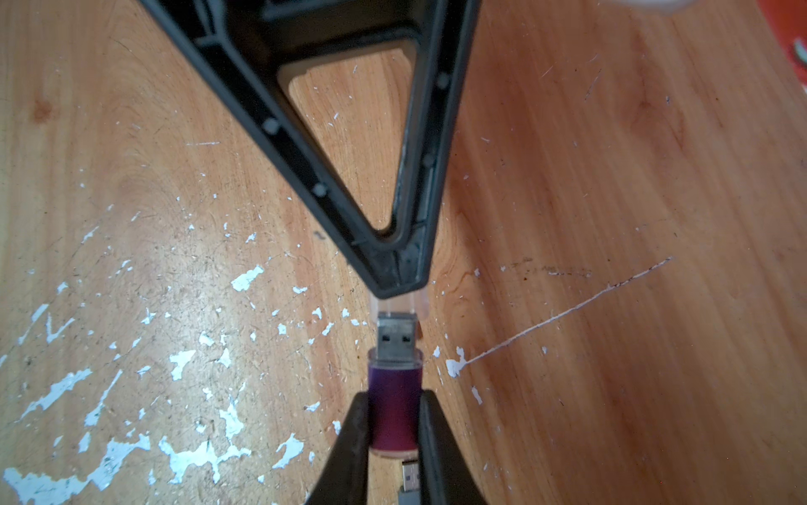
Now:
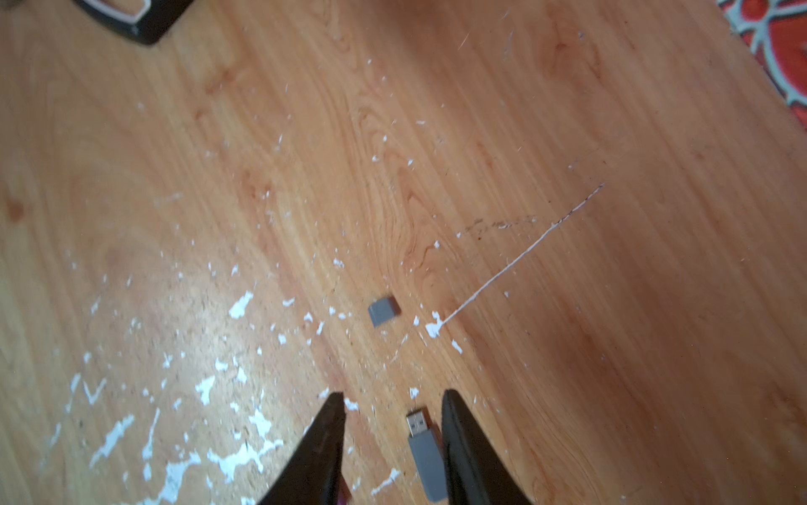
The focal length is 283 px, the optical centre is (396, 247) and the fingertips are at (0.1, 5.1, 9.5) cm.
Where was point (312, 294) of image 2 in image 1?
[327, 288]
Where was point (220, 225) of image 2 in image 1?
[248, 186]
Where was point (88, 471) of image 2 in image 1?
[17, 422]
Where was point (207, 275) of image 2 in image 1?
[219, 234]
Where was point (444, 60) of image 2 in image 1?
[522, 85]
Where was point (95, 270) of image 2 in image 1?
[102, 196]
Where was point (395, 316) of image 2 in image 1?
[414, 339]
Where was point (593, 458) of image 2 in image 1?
out of view
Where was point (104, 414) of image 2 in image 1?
[59, 359]
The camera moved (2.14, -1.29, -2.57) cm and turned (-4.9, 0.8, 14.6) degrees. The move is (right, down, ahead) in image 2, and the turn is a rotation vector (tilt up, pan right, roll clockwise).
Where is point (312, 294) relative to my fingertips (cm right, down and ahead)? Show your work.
Match in image 1: (327, 288)
Lens distortion: small
With the camera's turn undone = (327, 288) rotated by (4.9, -0.8, -14.6) degrees = (333, 280)
Disparity in x = 333 − 312 = 21 px
Pixels from centre = 333 − 396 = -63 px
Depth = (focal length × move right − pixels from centre × move ahead) / disparity = (283 × 2.14 − (-63) × (-2.57)) / 21 = (605.62 − 161.91) / 21 = 443.71 / 21 = 21.1 cm
Right of the camera ≈ -6.3 cm
Down from the camera ≈ 3.3 cm
From the fingertips = (right, down, depth) − fingertips = (-6.3, 3.3, 21.1) − (0.1, 5.1, 9.5) = (-6.4, -1.8, 11.6) cm
Would the fingertips close on that exact spot? no
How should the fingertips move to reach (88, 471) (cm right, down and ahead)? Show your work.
Match in image 1: (17, 422)
Lens distortion: small
With the camera's turn undone = (17, 422) rotated by (4.9, -0.8, -14.6) degrees = (81, 477)
Disparity in x = 81 − 88 = -7 px, too small to triangulate
Estimated depth ≈ 18.8 cm
Right of the camera ≈ -20.5 cm
Down from the camera ≈ 13.9 cm
From the fingertips = (right, down, depth) − fingertips = (-20.5, 13.9, 18.8) − (0.1, 5.1, 9.5) = (-20.6, 8.8, 9.3) cm
Would the fingertips close on that exact spot? no
